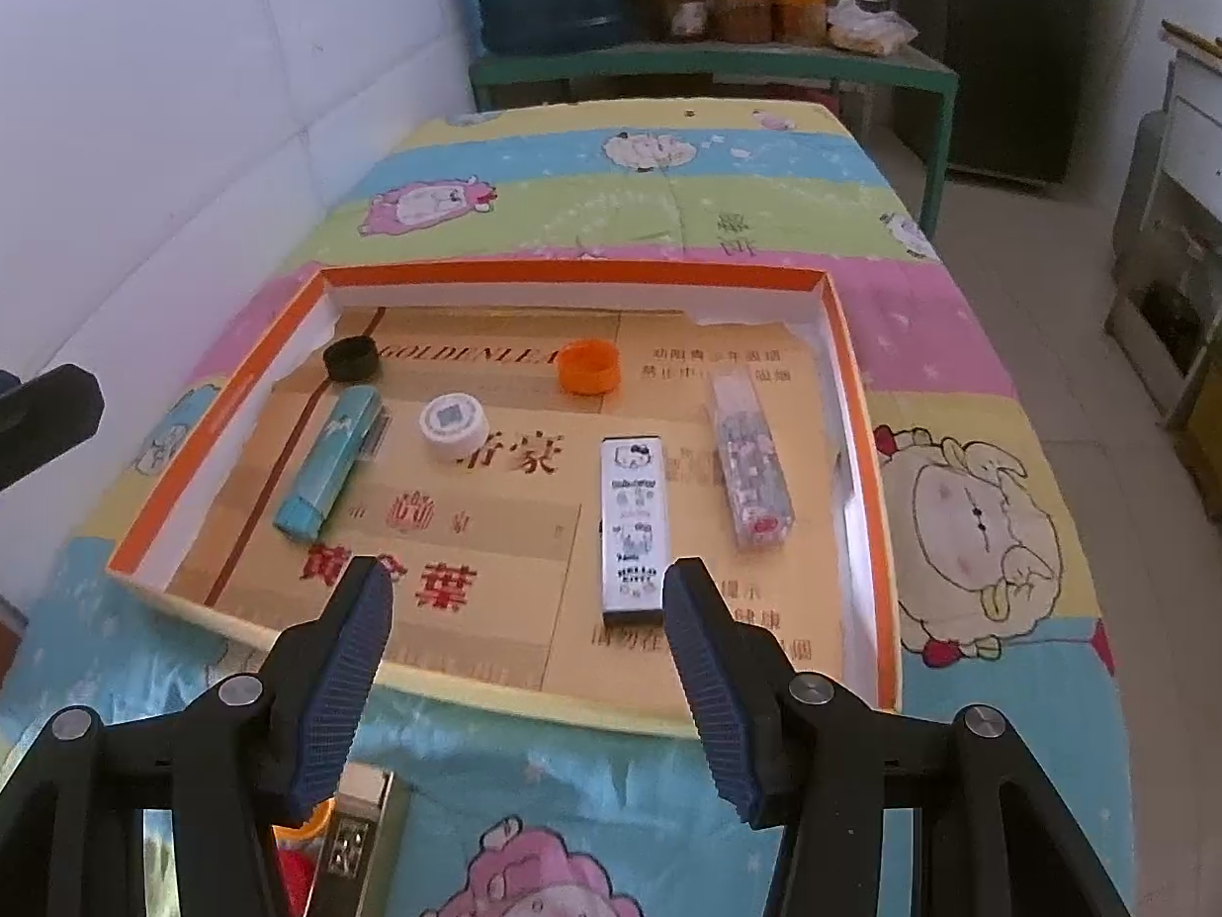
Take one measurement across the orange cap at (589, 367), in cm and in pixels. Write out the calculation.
Real size ~ 2.9 cm
Opposite edges: (557, 367), (619, 367)
Size in pixels = 619 - 557 = 62 px
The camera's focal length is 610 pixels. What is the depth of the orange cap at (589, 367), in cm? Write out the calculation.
Distance from the camera = focal length * real size / size in pixels = 610 * 2.9 / 62 = 28.5 cm
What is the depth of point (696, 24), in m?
0.824
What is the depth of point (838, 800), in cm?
5.2
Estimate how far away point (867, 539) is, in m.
0.192
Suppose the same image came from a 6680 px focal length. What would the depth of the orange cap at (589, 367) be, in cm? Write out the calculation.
Distance from the camera = focal length * real size / size in pixels = 6680 * 2.9 / 62 = 312.5 cm
